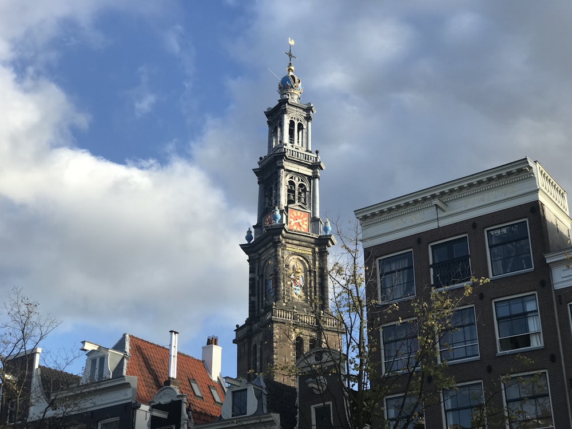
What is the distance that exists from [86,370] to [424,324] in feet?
70.4

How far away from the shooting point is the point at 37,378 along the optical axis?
3816 cm

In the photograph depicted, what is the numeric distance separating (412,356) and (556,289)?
16.6 ft

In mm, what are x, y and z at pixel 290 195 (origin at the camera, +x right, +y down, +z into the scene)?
(370, -1651, 69375)

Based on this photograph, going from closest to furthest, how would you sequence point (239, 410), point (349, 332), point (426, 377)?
point (349, 332)
point (426, 377)
point (239, 410)

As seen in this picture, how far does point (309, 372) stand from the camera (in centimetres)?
2306

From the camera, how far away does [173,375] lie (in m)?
36.9

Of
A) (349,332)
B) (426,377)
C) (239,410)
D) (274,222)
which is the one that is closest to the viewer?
(349,332)

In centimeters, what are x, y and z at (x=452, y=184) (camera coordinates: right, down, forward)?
(571, -103, 2756)

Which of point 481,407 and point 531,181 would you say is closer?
point 481,407

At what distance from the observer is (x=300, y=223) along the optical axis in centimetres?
6800

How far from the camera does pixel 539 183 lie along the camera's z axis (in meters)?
25.9

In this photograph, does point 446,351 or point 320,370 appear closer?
point 320,370

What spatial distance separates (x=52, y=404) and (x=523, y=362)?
16574 millimetres

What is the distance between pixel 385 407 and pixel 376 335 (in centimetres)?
249

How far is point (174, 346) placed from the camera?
37.7 metres

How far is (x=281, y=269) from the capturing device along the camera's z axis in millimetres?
63062

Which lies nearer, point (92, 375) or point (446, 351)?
point (446, 351)

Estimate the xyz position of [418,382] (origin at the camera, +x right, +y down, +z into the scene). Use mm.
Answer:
(3969, 5032, 24141)

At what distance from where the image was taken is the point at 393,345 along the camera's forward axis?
27.1 m

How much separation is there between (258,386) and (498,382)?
37.3 feet

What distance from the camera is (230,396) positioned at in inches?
1313

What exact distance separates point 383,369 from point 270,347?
3510cm
